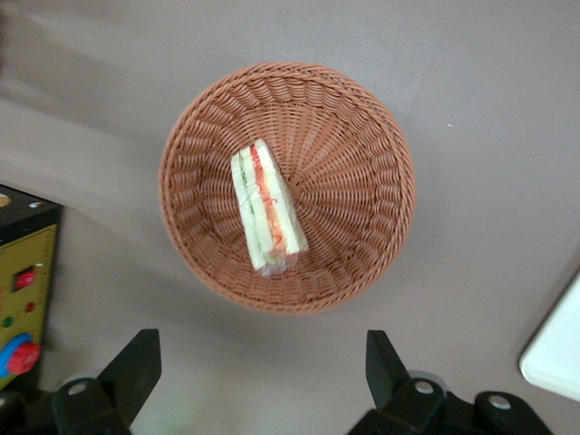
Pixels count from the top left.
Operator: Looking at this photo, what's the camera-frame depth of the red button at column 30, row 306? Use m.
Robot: About 0.471 m from the camera.
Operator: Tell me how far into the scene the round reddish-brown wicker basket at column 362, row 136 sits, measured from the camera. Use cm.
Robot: The round reddish-brown wicker basket at column 362, row 136 sits about 41.5 cm away.
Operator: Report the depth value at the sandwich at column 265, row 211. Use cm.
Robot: Roughly 36.7 cm.
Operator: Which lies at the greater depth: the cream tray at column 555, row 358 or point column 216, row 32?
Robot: It would be the cream tray at column 555, row 358.
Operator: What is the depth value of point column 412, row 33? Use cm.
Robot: Approximately 39.2 cm.
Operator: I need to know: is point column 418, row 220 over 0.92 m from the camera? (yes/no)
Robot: no
